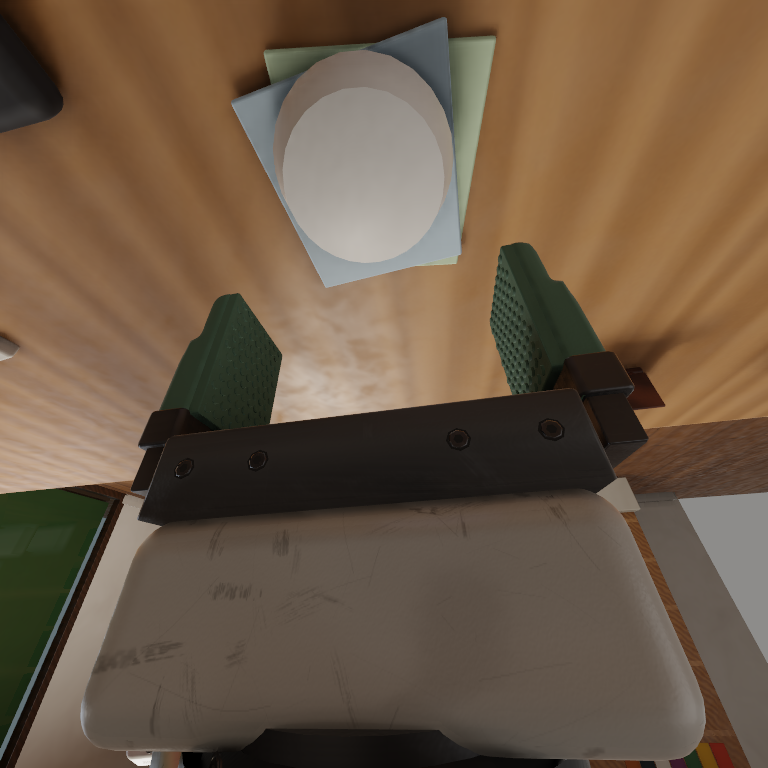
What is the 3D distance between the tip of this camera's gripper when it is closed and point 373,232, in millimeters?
56

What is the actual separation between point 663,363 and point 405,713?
42.1cm

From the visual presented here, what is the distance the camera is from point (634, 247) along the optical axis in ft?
0.722

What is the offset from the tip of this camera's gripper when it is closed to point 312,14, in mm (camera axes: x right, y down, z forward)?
(-25, -120, 0)

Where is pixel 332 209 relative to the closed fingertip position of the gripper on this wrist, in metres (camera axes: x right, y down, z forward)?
(-0.020, -0.052, 0.021)

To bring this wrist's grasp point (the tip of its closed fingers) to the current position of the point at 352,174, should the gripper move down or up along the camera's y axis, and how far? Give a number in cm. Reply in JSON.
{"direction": "up", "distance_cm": 6.1}

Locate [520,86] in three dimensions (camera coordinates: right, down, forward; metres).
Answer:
(0.064, -0.140, 0.148)

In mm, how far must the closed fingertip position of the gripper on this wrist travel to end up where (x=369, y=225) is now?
56

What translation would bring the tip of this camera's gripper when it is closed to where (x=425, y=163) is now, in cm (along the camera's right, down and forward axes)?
(2.3, -6.7, 1.1)

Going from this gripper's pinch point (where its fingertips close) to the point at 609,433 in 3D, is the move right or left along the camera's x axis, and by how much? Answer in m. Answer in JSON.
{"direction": "right", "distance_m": 0.051}

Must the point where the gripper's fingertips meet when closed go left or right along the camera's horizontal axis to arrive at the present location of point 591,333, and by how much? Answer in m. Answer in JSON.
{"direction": "right", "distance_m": 0.057}

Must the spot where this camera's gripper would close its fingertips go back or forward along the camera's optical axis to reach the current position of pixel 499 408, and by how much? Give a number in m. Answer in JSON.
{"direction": "back", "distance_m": 0.062}

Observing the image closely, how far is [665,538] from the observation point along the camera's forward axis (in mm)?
3537

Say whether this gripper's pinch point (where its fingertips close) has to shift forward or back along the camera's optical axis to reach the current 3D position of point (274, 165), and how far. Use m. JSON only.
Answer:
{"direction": "forward", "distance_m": 0.039}

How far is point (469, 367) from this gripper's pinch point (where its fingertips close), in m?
0.223

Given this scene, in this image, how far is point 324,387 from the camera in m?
0.351

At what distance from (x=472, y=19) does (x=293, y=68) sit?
0.078 metres

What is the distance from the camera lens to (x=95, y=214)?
0.622ft

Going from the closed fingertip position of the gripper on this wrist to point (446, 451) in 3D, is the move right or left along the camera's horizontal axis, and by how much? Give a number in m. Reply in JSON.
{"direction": "right", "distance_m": 0.017}

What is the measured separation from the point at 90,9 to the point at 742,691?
519.7 cm
